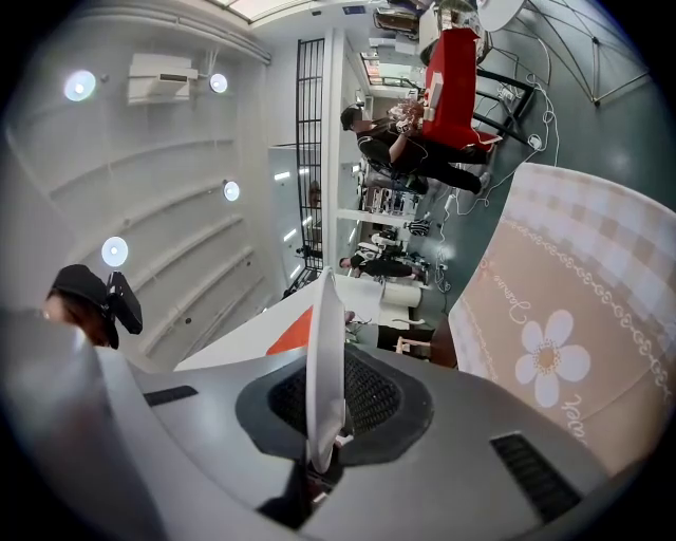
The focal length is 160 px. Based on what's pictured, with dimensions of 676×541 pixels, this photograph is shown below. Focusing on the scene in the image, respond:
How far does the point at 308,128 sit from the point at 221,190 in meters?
3.509

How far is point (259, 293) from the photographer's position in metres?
7.195

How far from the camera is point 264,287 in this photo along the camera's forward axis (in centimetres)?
741.3

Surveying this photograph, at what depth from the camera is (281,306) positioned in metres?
2.943

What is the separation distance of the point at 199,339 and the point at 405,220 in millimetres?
7934

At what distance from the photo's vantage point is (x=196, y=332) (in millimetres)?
4350

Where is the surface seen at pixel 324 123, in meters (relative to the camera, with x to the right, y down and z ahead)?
(-0.392, -3.643, 3.247)

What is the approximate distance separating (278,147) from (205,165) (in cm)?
247.1

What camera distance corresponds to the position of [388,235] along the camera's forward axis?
7700 mm

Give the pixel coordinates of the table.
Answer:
(570, 308)

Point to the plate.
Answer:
(323, 316)

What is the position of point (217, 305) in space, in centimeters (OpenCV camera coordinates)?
(-473.9, 151.6, 517.8)

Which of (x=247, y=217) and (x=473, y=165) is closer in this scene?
(x=473, y=165)

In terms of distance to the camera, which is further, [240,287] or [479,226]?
[240,287]

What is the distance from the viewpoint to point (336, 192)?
4382 millimetres

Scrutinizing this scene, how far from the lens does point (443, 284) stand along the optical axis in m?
1.931

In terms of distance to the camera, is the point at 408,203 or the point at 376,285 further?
the point at 408,203

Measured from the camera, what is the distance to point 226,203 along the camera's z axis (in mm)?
4769

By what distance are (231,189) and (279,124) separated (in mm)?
2533
